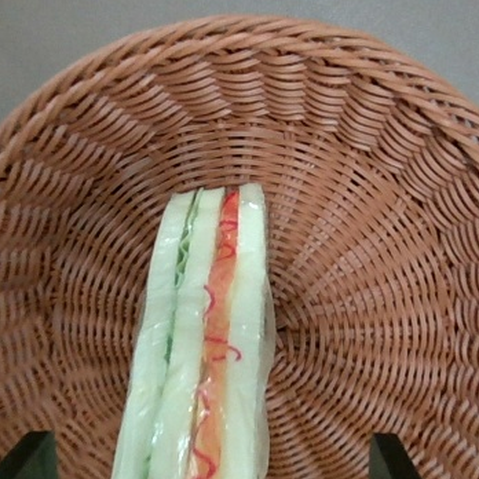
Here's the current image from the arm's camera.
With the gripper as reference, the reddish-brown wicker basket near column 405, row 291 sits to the right.
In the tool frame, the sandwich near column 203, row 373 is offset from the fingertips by one centimetre left, one centimetre up and four centimetres forward.
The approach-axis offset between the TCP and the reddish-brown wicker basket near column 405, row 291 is eleven centimetres.
